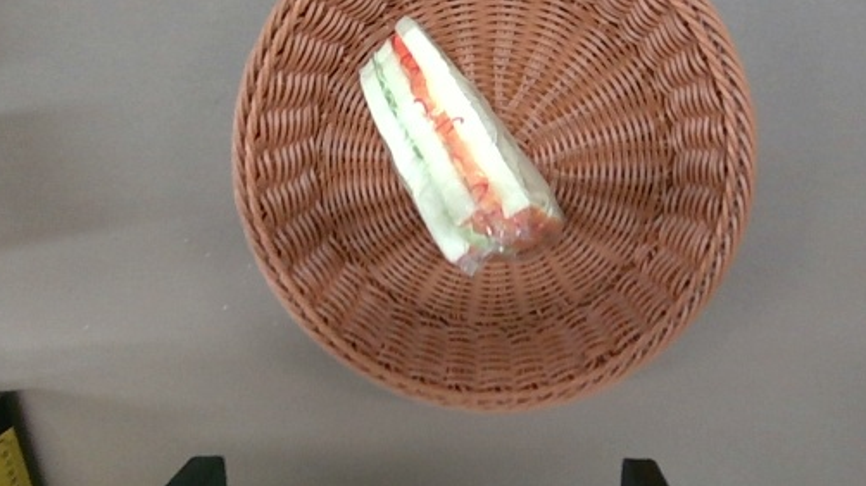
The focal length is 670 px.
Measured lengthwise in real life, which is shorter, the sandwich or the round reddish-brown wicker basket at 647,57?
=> the sandwich
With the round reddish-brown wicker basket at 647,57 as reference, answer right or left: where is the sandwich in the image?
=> left
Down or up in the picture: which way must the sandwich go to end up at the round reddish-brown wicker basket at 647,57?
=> up
